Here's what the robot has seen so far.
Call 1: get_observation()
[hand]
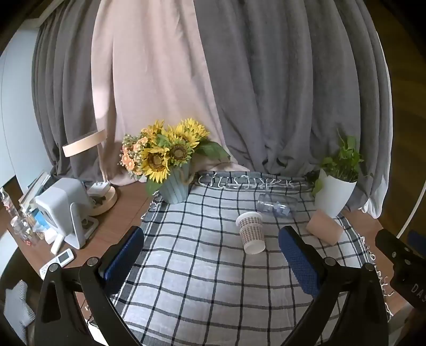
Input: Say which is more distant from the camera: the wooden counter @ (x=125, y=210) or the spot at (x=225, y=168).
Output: That would be the spot at (x=225, y=168).
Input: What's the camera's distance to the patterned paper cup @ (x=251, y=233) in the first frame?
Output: I'd estimate 0.370m.
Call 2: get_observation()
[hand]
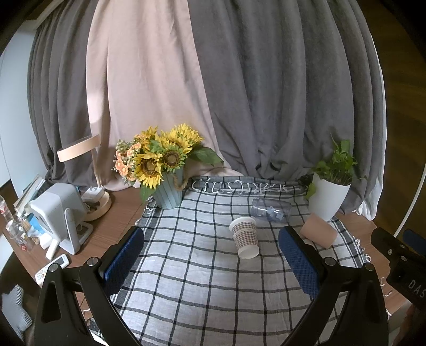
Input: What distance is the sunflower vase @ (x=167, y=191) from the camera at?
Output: 0.521m or so.
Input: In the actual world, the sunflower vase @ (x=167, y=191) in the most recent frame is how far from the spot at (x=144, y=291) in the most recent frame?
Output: Around 0.318m, point to point.
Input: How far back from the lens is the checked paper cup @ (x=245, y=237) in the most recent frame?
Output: I'd estimate 0.373m.
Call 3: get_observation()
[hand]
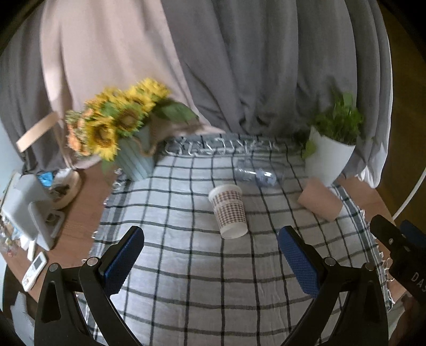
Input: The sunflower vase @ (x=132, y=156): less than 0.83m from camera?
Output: Yes.
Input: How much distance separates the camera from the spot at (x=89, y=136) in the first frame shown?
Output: Its depth is about 0.402m.
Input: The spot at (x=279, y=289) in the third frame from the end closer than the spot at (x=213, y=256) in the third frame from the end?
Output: Yes.
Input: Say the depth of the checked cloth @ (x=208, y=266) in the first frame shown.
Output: Looks like 0.356m.
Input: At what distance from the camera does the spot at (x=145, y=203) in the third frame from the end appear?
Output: Depth: 0.584m.
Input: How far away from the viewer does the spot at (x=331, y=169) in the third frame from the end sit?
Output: 0.389m or so.
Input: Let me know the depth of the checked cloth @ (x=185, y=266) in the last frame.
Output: I'd say 0.280m.
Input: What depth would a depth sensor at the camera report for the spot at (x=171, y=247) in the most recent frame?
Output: Roughly 0.309m from the viewpoint.
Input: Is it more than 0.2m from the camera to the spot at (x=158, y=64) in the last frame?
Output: Yes.
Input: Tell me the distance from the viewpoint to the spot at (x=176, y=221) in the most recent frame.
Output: I'd estimate 0.357m.
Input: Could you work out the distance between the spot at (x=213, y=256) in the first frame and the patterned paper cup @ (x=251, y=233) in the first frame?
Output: approx 0.112m
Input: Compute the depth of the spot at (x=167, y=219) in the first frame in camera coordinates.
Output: 0.503m from the camera.
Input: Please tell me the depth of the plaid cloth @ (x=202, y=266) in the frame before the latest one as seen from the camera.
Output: Maybe 0.364m.
